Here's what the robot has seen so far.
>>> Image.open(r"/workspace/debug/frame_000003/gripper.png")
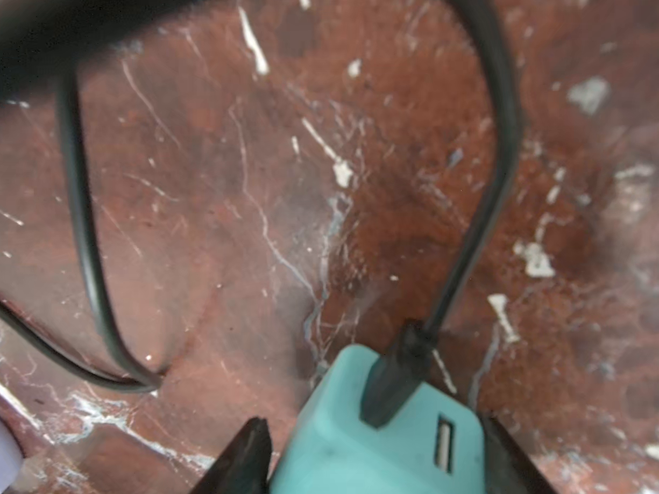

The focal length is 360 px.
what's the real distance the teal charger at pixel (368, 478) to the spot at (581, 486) 2.4 in.
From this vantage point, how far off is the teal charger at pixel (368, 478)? 3.0 in.
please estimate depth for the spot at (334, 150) 2.8 in.
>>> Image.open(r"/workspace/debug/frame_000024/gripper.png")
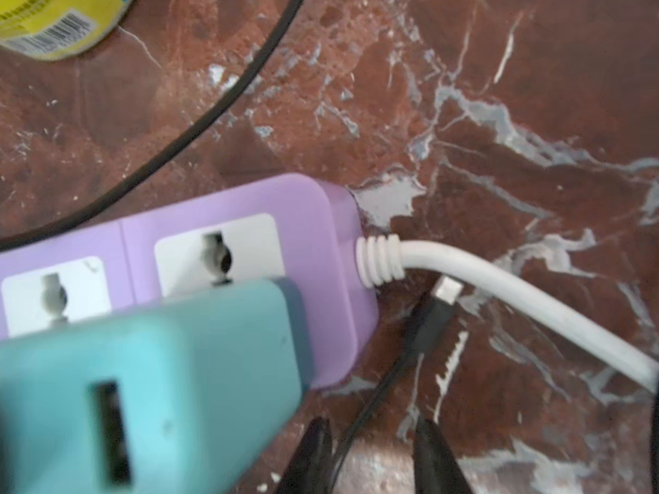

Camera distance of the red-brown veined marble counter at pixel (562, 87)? 3.8 in.
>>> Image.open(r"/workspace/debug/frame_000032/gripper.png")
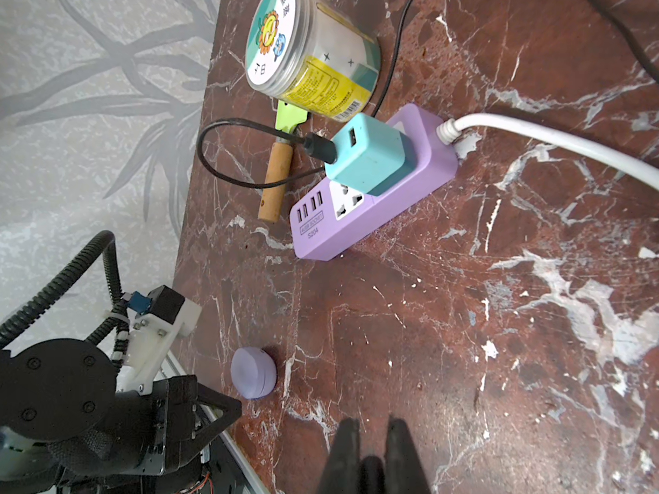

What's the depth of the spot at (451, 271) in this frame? 9.4 in.
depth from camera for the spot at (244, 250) 18.9 in.
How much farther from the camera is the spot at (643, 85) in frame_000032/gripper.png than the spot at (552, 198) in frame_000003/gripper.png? 3.9 in.
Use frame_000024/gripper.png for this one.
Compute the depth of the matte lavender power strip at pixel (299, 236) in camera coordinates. 3.4 in.
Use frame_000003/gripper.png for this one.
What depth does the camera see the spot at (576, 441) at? 3.3 in.
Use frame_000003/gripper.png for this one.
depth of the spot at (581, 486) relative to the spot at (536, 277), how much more 0.9 in.
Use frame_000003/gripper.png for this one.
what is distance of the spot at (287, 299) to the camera 3.8 in.
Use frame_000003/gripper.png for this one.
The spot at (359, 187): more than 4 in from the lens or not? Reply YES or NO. NO.
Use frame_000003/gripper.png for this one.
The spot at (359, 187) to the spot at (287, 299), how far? 1.5 in.
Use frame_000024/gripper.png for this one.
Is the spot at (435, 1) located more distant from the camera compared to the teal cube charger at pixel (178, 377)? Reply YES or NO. YES.
